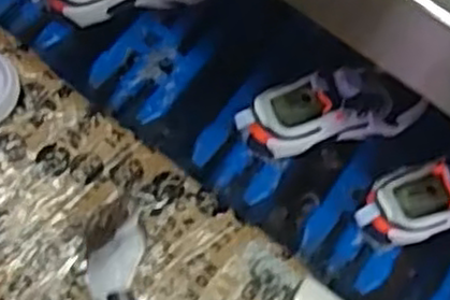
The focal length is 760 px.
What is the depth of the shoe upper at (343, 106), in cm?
76.1
